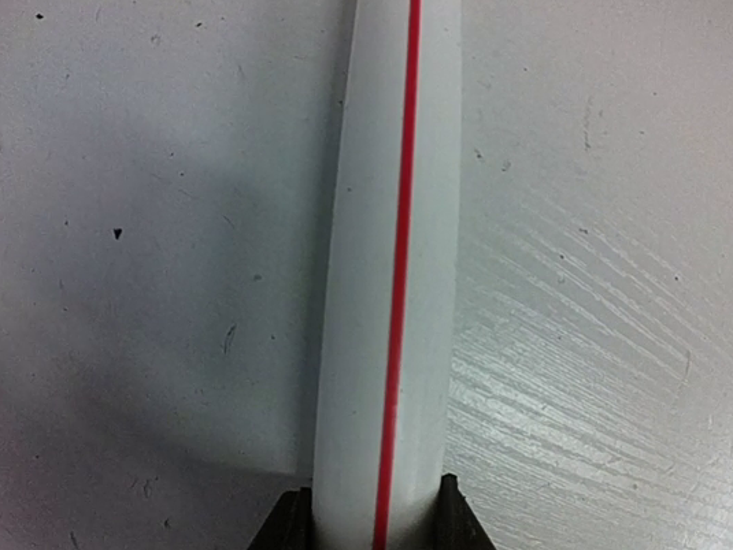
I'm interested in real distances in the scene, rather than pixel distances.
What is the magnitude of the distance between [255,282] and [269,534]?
0.175 ft

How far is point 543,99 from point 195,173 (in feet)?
0.296

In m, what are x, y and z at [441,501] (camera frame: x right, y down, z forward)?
(0.015, 0.045, 0.084)

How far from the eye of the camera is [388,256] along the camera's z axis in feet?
0.324

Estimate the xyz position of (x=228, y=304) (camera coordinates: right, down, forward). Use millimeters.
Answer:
(-31, 7, 101)

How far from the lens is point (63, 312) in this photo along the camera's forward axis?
9.8 cm

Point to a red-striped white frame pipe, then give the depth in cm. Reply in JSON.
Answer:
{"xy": [387, 225], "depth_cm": 10.0}

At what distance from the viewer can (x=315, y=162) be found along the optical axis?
0.347 feet

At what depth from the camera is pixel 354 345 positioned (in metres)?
0.097

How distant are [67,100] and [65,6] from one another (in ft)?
0.126

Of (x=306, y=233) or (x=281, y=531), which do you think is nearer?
(x=281, y=531)

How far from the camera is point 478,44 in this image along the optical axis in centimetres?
11.2

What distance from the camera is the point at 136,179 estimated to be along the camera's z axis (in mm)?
103

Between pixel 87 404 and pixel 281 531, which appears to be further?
pixel 87 404

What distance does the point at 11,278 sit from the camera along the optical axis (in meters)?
0.098

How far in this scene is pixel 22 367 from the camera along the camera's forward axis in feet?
0.315

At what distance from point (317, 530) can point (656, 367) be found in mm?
93
